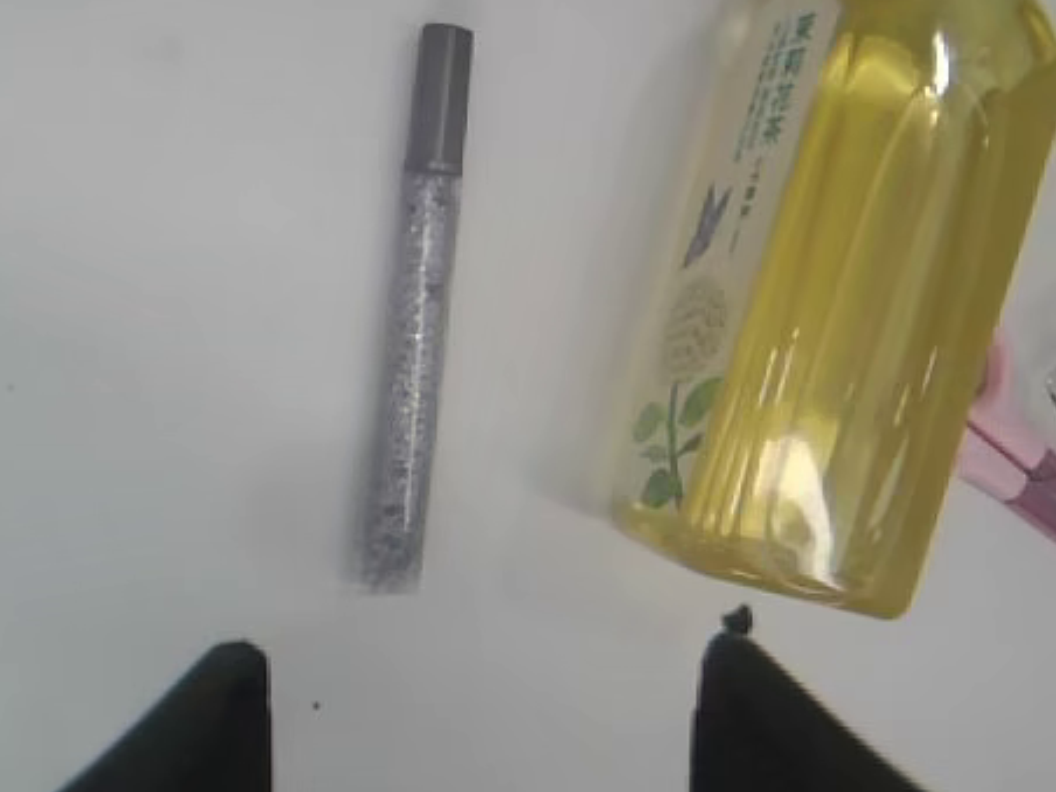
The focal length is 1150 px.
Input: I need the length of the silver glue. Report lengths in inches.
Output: 5.0 in.
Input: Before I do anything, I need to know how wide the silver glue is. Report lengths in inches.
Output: Around 0.5 in, I'd say.
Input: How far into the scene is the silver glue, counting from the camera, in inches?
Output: Looks like 10.1 in.
